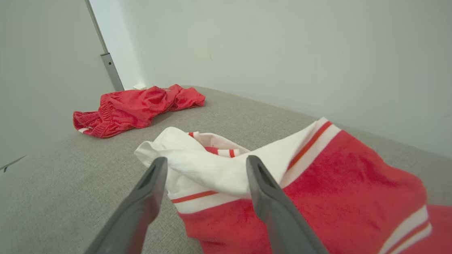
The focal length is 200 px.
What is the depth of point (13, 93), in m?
0.76
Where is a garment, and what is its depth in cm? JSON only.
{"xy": [129, 107], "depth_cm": 35.5}
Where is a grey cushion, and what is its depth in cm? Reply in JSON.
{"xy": [65, 187], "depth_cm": 28.0}
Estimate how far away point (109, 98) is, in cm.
38.7
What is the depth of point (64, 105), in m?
0.90
